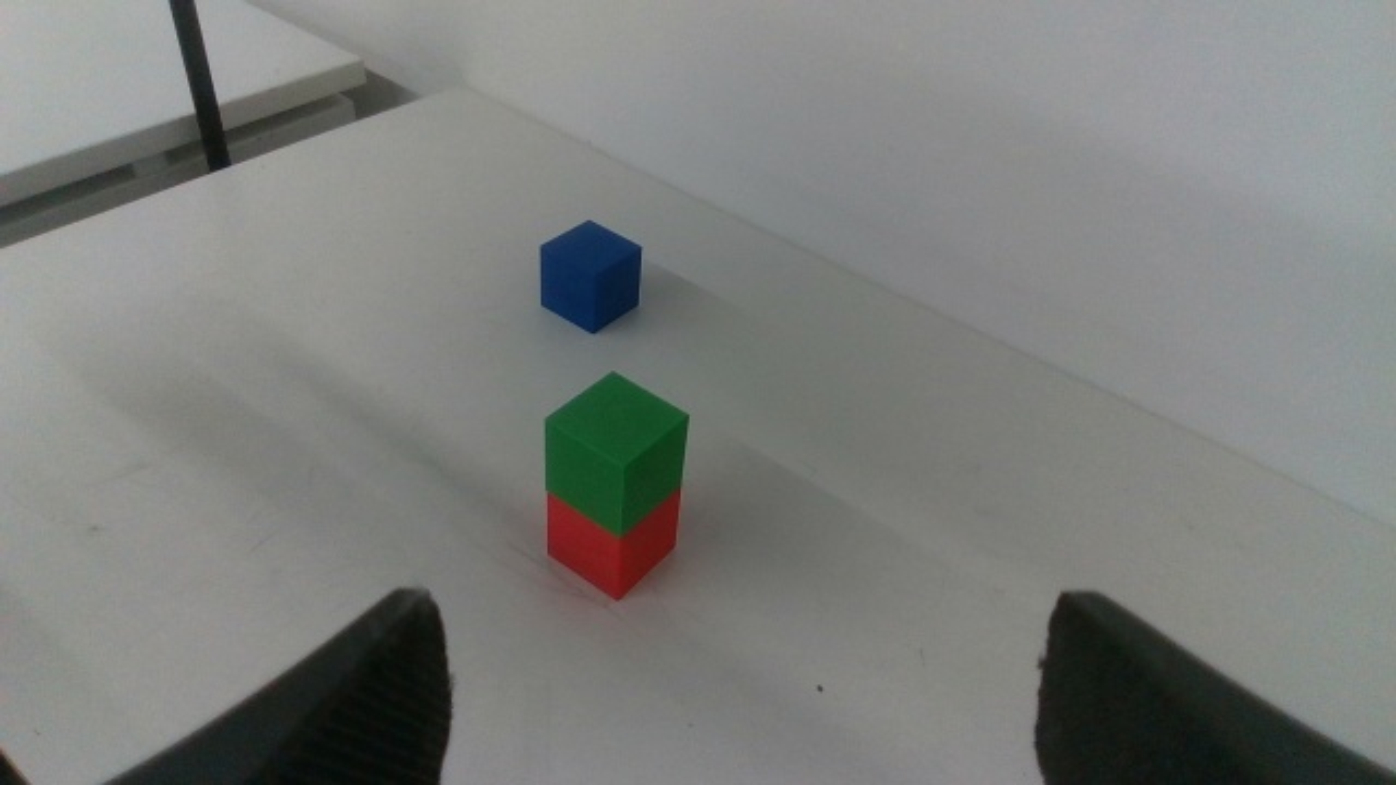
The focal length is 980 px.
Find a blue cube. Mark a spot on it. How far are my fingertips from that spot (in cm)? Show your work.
Where the fingertips would meet: at (744, 663), depth ≈ 11.9 cm
Blue cube: at (590, 254), depth ≈ 67.5 cm
Forward = object depth - fingertip depth = 67.5 - 11.9 = 55.6 cm
Right of the fingertips ≈ -7.2 cm
Down from the fingertips ≈ -13.1 cm
Distance = √(forward² + right² + down²) = √(55.6² + (-7.2)² + (-13.1)²) = 57.6 cm
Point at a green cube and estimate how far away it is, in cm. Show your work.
Pixel: (618, 432)
Edges: (551, 414), (677, 489)
Apparent span = √((677 - 551)² + (489 - 414)²) = 147 px
Physical span ≈ 7.7 cm
Depth = focal length × physical span / apparent span = 980 × 7.7 / 147 = 51.3 cm
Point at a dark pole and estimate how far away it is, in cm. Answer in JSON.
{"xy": [221, 162], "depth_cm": 88.7}
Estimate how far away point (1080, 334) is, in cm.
70.6
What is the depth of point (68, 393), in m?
0.593
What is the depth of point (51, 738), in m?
0.430
